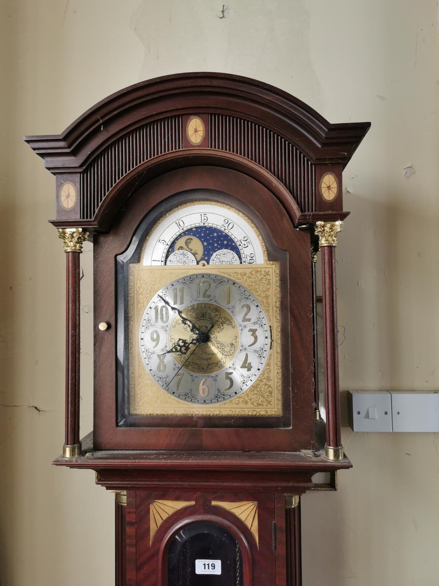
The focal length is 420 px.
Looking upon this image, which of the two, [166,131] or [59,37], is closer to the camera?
[166,131]

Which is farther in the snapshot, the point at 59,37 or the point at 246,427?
the point at 59,37

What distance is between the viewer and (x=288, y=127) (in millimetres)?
912

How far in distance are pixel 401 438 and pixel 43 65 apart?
1.64m

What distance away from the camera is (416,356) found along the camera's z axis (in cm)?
127

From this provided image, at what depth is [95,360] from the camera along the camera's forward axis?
985mm

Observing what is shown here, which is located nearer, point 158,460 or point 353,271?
point 158,460

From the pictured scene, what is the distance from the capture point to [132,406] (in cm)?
97

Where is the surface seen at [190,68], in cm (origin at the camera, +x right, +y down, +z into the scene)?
(-9, -72, 135)

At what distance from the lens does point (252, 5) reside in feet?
4.40

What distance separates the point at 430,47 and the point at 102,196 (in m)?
1.11

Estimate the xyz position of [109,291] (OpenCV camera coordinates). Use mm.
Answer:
(-259, -4, 986)

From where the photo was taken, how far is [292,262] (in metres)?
0.95

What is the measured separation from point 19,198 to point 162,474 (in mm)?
983

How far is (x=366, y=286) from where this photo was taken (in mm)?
1291

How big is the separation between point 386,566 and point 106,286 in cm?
116

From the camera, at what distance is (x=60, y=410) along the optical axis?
134 cm

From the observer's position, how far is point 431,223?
50.6 inches

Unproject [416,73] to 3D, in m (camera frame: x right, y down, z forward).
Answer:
(0.61, -0.67, 1.29)

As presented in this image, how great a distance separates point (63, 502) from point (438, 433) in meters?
1.17

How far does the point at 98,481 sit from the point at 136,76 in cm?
120
